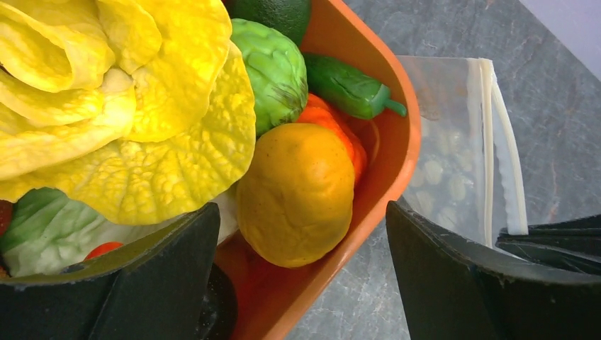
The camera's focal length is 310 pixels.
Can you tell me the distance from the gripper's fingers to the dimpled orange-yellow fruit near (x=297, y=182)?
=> 19 mm
